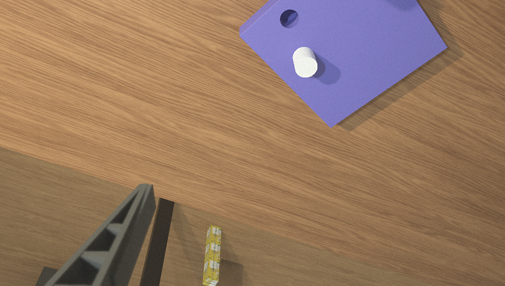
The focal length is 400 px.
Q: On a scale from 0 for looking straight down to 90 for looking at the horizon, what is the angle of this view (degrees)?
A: 37
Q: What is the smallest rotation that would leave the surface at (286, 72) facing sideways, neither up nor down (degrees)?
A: 90
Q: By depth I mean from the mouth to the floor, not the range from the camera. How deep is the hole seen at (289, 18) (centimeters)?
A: 3
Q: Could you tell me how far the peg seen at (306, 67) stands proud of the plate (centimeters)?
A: 3
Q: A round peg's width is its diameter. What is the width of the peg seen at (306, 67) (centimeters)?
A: 3
